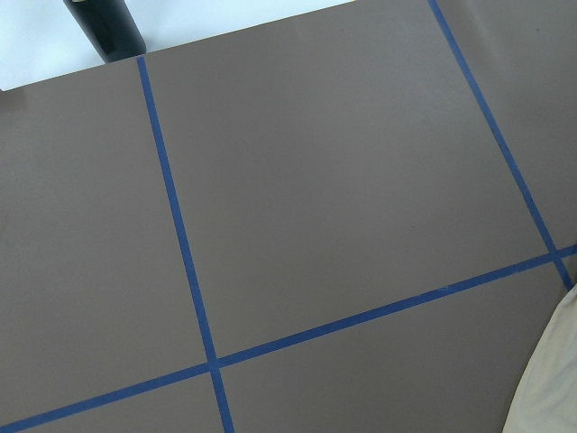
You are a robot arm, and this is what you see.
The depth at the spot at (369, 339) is 18 inches.
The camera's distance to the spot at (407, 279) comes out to 18 inches.
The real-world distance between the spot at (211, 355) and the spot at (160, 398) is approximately 3 inches.
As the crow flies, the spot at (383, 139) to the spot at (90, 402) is 17 inches.
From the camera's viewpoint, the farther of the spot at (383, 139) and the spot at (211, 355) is the spot at (383, 139).
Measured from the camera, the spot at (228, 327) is 18 inches away.
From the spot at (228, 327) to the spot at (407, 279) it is 8 inches.
